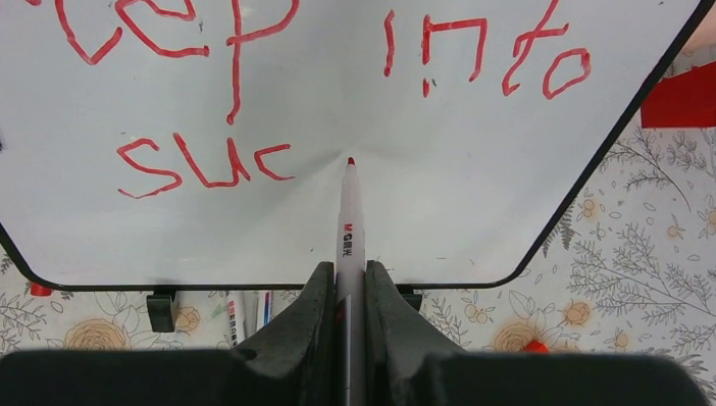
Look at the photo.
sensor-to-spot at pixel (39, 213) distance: 8 inches
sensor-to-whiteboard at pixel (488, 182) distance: 9 inches
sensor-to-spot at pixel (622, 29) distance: 7 inches
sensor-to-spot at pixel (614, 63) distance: 7 inches
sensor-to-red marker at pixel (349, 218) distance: 6 inches
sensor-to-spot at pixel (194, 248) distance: 9 inches
